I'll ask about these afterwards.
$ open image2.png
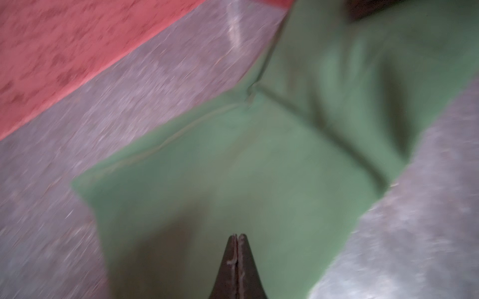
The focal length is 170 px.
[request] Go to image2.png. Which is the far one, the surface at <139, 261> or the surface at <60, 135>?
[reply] surface at <60, 135>
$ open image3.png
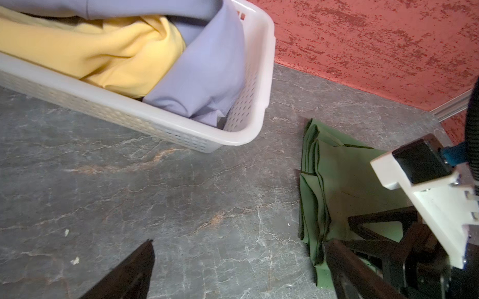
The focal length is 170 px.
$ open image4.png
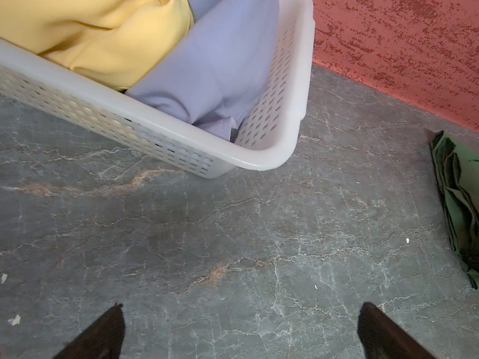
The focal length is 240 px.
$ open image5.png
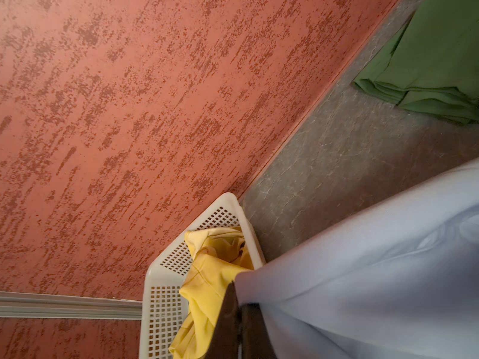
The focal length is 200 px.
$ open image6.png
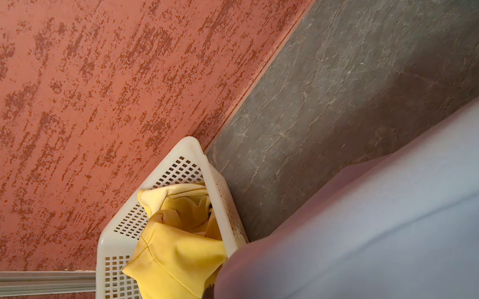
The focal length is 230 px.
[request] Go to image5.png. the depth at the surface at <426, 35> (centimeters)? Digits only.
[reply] 37.6
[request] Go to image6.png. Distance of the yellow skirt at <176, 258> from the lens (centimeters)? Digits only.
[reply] 25.3
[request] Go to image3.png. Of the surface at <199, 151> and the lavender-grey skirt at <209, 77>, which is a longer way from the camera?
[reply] surface at <199, 151>
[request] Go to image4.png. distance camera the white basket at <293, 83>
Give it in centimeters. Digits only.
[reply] 20.4
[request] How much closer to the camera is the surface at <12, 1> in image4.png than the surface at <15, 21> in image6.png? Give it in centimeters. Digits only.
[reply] 12.8
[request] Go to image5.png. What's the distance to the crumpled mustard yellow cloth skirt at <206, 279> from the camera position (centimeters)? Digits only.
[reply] 31.9
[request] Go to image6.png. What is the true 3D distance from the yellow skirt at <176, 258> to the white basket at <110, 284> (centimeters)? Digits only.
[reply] 29.9
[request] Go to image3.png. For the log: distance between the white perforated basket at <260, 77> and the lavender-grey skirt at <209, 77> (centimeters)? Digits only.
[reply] 7.6
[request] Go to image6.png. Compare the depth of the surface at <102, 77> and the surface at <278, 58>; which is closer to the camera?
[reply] surface at <102, 77>
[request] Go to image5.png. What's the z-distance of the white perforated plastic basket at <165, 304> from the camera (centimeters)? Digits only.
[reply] 52.6
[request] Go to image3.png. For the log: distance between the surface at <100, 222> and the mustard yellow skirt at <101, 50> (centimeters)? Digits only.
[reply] 16.5
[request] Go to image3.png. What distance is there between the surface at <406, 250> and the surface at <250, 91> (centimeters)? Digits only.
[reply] 21.4
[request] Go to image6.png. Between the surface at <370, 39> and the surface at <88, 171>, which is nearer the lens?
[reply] surface at <370, 39>
